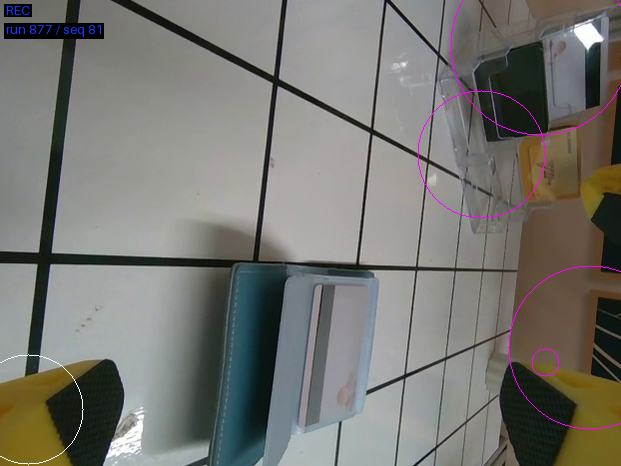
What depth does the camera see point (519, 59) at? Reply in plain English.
About 0.355 m.

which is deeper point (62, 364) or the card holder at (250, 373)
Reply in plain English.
It would be the card holder at (250, 373).

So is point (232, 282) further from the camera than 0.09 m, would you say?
Yes

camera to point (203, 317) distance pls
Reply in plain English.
0.189 m from the camera.

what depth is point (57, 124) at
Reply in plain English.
0.136 m or so.

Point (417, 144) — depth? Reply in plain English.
I'd estimate 0.349 m.

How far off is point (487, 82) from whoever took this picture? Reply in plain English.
It's 0.375 m away.

